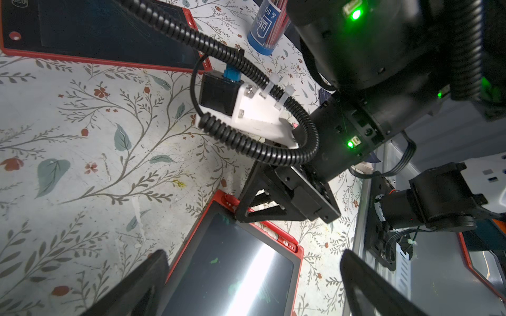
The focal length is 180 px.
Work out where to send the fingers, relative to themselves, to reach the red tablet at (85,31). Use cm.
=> 20.5 cm to the left, 12.0 cm up, 19.7 cm forward.
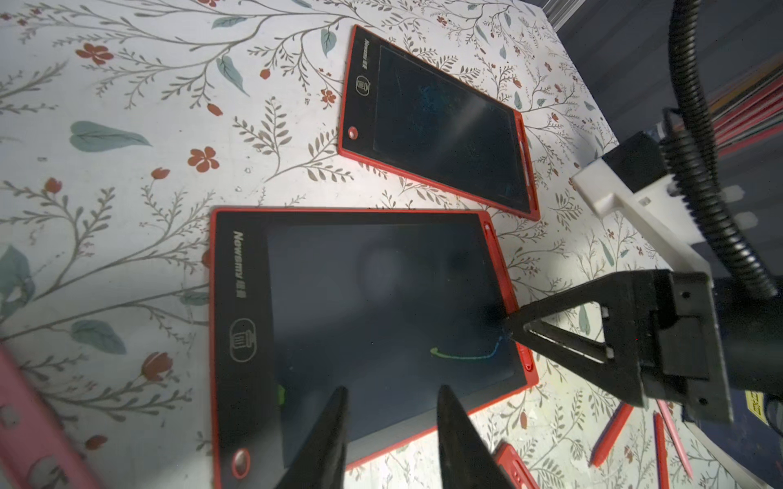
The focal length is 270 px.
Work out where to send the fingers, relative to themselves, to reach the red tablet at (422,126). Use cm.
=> 3.0 cm to the right, 6.4 cm up, 21.5 cm forward.
